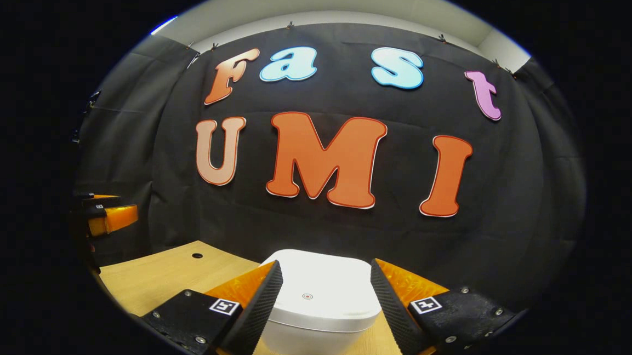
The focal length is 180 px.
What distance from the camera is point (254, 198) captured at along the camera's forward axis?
62.0 cm

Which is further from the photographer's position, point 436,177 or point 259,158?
point 259,158

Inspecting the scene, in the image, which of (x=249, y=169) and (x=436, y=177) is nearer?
(x=436, y=177)

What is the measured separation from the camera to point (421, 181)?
18.43 inches

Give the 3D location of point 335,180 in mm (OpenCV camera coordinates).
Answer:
(59, 10, 538)

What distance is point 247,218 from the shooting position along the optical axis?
0.642 m

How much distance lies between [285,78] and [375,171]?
0.502 m

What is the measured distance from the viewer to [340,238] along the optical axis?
55.6cm

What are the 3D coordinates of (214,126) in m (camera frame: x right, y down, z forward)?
(-0.450, -0.262, 0.649)

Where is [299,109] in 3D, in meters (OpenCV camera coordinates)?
(-0.057, -0.257, 0.546)

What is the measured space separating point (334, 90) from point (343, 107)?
0.272 feet

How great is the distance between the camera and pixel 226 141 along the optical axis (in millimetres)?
630

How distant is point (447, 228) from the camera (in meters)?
0.441

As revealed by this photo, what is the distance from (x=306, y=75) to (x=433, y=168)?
0.559 metres

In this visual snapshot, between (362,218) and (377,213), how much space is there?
5.1cm

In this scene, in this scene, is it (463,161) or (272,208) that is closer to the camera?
(463,161)

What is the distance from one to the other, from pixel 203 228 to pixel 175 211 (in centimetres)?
19.5

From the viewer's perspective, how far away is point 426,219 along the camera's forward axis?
0.467 metres

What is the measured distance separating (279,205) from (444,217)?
566 mm

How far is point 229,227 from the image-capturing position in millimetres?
676

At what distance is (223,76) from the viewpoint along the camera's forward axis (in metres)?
0.632
